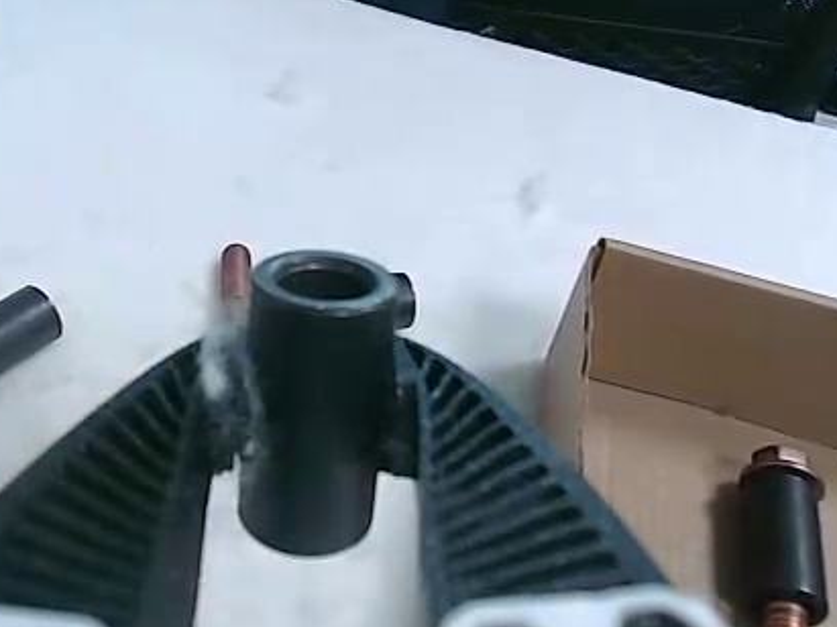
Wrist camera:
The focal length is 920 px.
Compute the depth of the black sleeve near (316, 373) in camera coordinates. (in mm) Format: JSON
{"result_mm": 115}
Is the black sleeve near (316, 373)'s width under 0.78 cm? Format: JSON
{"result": false}
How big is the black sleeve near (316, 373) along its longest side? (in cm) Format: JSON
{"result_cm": 4.1}
